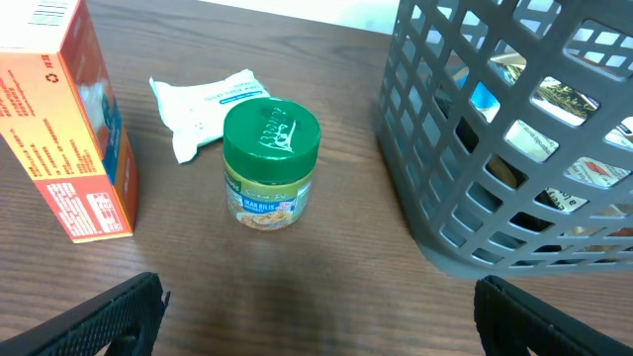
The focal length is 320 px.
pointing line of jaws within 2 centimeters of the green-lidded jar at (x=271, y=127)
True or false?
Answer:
False.
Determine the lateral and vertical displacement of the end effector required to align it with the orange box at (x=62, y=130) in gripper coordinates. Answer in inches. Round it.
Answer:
Aligning the claw with the orange box at (x=62, y=130) in the end effector's frame takes 5 inches to the left and 1 inch up.
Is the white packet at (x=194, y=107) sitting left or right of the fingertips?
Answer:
Horizontally, the white packet at (x=194, y=107) is offset from the gripper to the left.
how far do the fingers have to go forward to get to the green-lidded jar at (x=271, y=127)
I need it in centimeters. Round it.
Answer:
The gripper's remaining advance to be level with the green-lidded jar at (x=271, y=127) is 14 centimeters.
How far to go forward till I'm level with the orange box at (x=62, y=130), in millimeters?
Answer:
Along the gripper's pointing direction, the orange box at (x=62, y=130) lies ahead of the fingertips by 83 millimeters.
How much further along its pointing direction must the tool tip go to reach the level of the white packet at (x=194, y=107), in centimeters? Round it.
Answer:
The approach-axis offset between the TCP and the white packet at (x=194, y=107) is 22 centimeters.
